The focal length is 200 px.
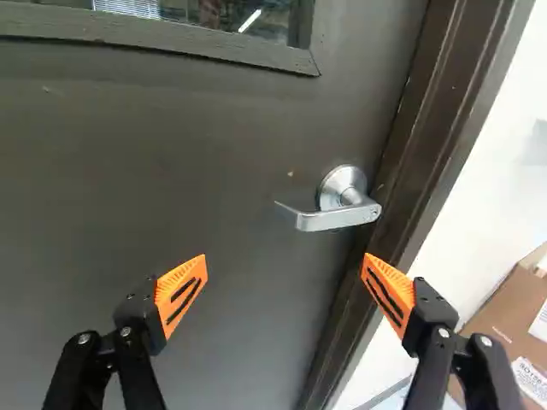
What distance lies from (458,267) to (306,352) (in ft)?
1.40

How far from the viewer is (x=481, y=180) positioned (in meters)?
0.32

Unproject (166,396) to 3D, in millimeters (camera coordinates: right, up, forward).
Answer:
(-227, -362, 393)

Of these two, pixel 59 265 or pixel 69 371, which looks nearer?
pixel 69 371

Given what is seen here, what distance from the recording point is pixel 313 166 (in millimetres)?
276

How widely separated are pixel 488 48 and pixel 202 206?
13.30 inches

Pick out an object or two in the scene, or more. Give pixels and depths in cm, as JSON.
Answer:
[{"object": "handle", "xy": [329, 219], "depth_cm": 24.1}]

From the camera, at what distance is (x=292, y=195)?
11.22 inches

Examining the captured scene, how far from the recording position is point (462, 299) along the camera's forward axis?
2.052 feet

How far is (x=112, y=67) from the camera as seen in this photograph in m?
0.16

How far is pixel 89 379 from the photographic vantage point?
0.301 ft

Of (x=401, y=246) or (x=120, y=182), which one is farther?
(x=401, y=246)

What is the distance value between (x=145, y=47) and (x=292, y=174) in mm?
184

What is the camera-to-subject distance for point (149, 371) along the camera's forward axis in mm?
87

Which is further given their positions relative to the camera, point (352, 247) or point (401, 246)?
point (352, 247)

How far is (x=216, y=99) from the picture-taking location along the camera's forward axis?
19.9 centimetres

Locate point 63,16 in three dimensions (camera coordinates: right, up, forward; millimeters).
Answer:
(-154, 139, 133)

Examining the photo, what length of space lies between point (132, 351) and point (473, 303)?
1.02 metres
